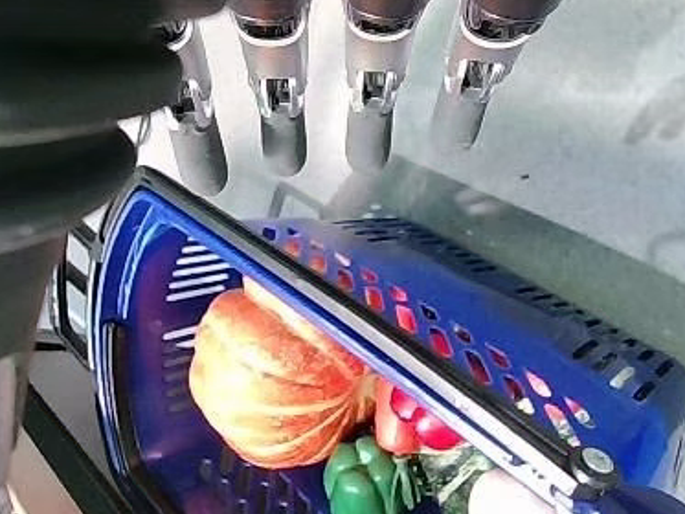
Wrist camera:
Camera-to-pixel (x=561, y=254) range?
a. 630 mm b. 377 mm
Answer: a
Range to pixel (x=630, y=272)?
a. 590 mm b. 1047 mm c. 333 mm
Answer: a
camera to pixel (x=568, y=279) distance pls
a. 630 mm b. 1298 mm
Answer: a
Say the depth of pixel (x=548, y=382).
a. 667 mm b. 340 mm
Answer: b
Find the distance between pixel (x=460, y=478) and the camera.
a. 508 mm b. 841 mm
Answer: a
